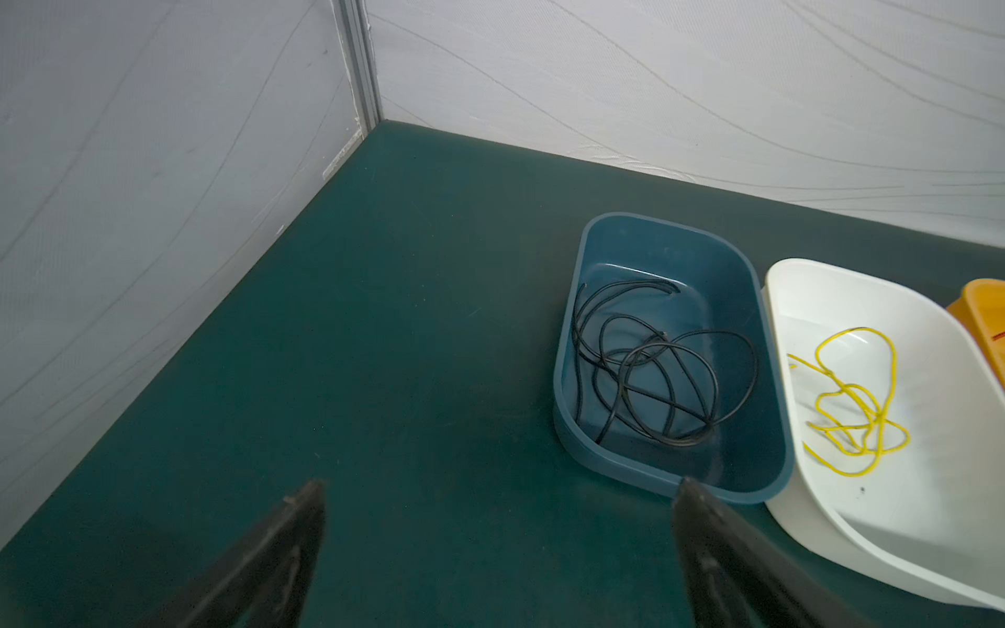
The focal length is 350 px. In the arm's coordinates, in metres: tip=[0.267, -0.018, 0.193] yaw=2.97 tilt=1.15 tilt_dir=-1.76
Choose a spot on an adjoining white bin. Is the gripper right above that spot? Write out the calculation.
Adjoining white bin: at (908, 524)
Where the gripper would land: (478, 567)
Gap right in the picture ~ 0.325 m
Gap up in the picture ~ 0.022 m
Picture right, in the arm's axes = (cos(yaw), sin(yaw)) = (cos(2.97), sin(2.97)) = (-0.985, 0.171)
Picture up, in the arm's axes = (-sin(yaw), cos(yaw)) = (-0.171, -0.985)
Move = gap right * picture right + gap up * picture up = 0.325 * (-0.985, 0.171) + 0.022 * (-0.171, -0.985) = (-0.324, 0.034) m
New position = tip + move = (0.267, -0.018) + (-0.324, 0.034) = (-0.057, 0.016) m
Distance to move = sqrt((-0.324)**2 + 0.034**2) = 0.326 m
Lined up (within 0.02 m)? 0.326 >= 0.02, so no
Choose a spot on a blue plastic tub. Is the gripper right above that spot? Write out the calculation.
Blue plastic tub: at (629, 247)
Where the gripper would land: (478, 567)
Gap right in the picture ~ 0.159 m
Gap up in the picture ~ 0.265 m
Picture right, in the arm's axes = (cos(yaw), sin(yaw)) = (cos(2.97), sin(2.97)) = (-0.985, 0.171)
Picture up, in the arm's axes = (-sin(yaw), cos(yaw)) = (-0.171, -0.985)
Move = gap right * picture right + gap up * picture up = 0.159 * (-0.985, 0.171) + 0.265 * (-0.171, -0.985) = (-0.202, -0.234) m
New position = tip + move = (0.267, -0.018) + (-0.202, -0.234) = (0.065, -0.252) m
Distance to move = sqrt((-0.202)**2 + (-0.234)**2) = 0.309 m
Lined up (within 0.02 m)? 0.309 >= 0.02, so no
